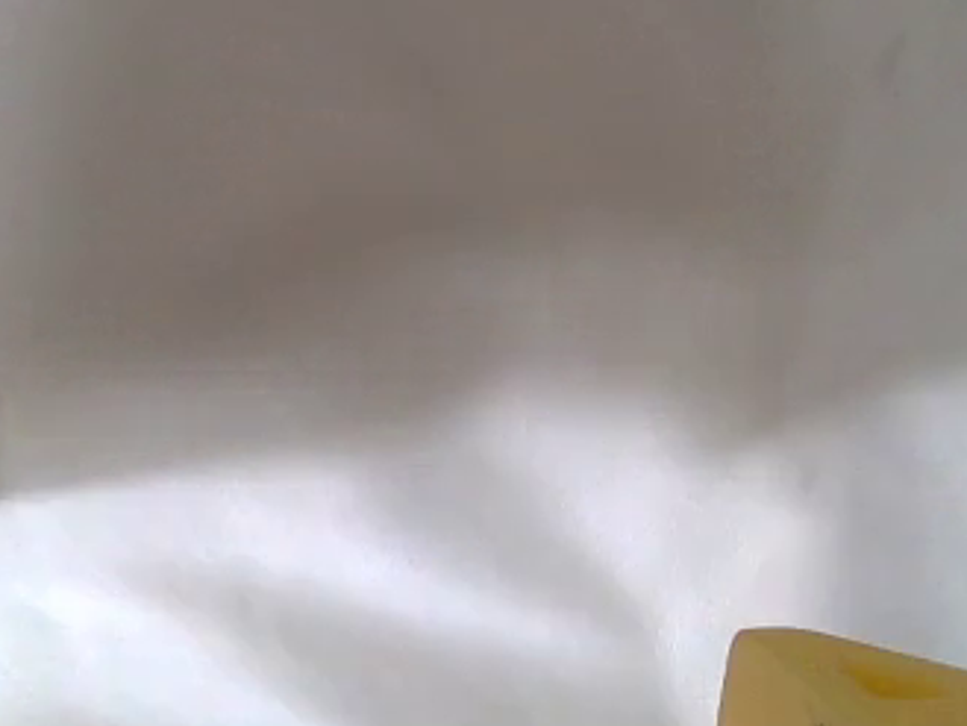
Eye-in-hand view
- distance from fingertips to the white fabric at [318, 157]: 0.051 m
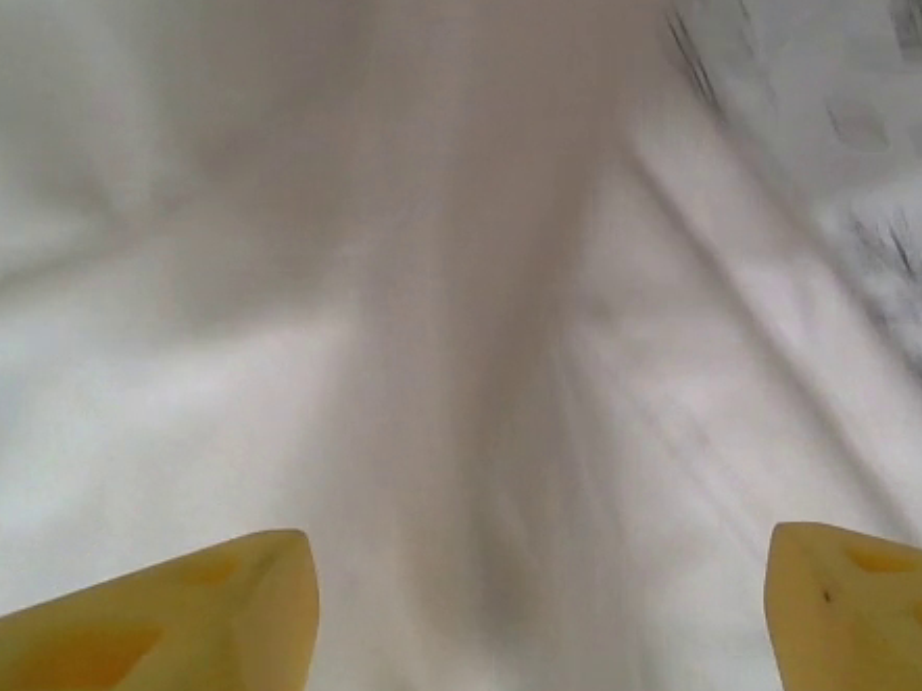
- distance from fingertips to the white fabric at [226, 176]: 0.072 m
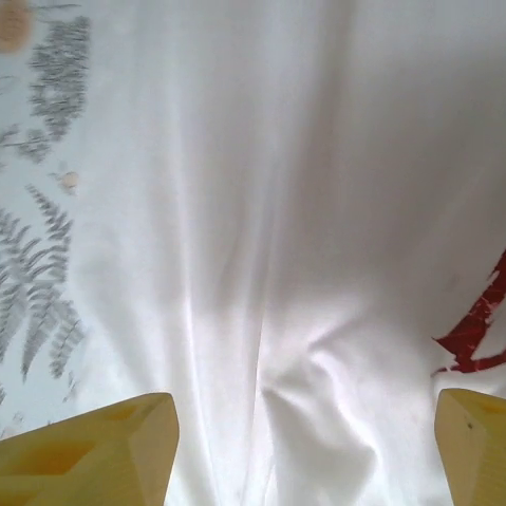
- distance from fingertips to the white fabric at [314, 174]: 0.098 m
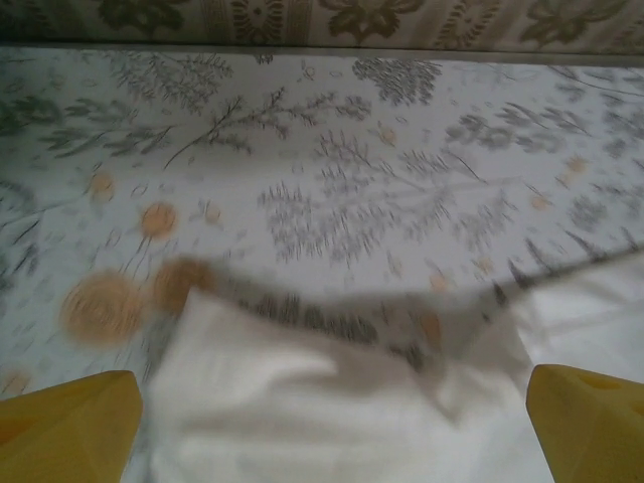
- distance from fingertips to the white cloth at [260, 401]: 0.106 m
